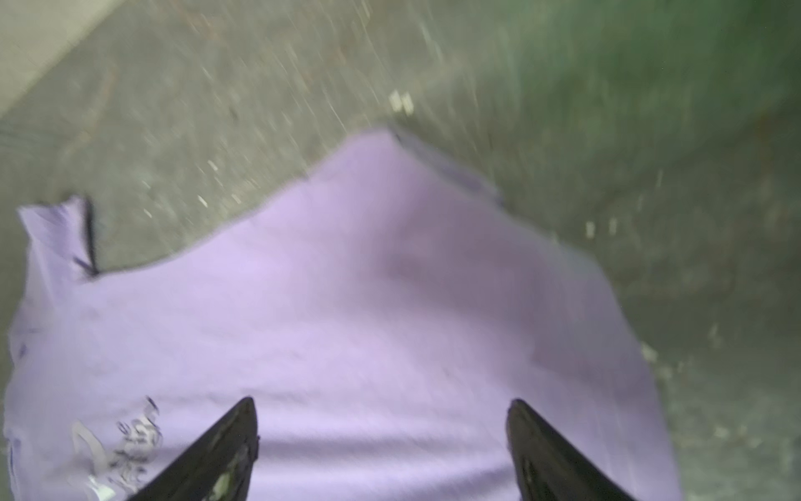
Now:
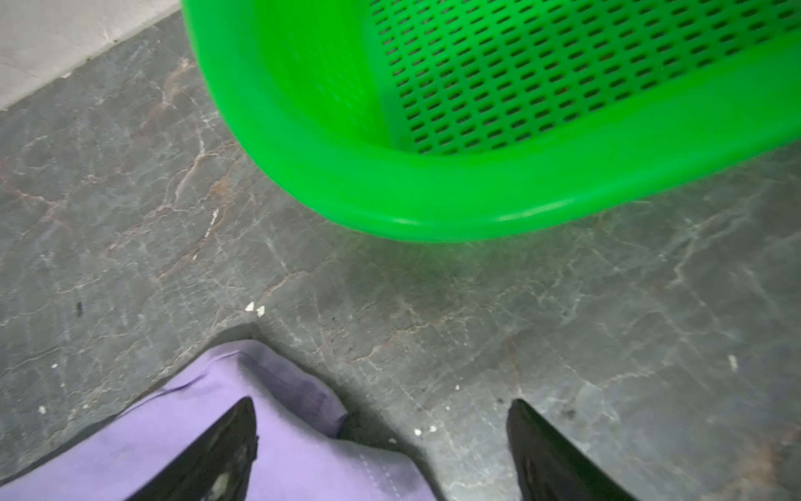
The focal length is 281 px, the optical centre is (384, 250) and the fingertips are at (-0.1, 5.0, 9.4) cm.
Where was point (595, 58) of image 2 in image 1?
out of view
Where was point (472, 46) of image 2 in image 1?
out of view
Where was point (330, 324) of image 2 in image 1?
[489, 113]
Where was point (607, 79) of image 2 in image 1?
out of view
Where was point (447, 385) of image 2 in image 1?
[645, 173]
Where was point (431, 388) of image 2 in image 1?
[621, 175]
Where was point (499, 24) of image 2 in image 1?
out of view
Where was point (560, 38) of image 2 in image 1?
out of view
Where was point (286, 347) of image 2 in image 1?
[434, 138]
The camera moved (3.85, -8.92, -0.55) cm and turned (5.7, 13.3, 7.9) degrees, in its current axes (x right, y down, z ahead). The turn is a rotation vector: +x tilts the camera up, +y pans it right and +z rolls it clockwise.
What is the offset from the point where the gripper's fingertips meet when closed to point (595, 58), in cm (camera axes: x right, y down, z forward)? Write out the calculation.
Match in image 1: out of view, so can't triangulate
Depth ~ 13.5 cm
Right of the camera ~ 10.2 cm
Down from the camera ~ -8.7 cm
Offset = (right, down, depth) - fingertips = (10.2, -8.7, 13.5) - (-0.1, 5.0, 9.4) = (10.3, -13.7, 4.1) cm
Between the fingers? no
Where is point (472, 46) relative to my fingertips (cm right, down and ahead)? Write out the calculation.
Match in image 1: out of view, so can't triangulate
Depth ~ 14.8 cm
Right of the camera ~ 4.6 cm
Down from the camera ~ -10.0 cm
Offset = (right, down, depth) - fingertips = (4.6, -10.0, 14.8) - (-0.1, 5.0, 9.4) = (4.7, -15.0, 5.4) cm
Between the fingers? no
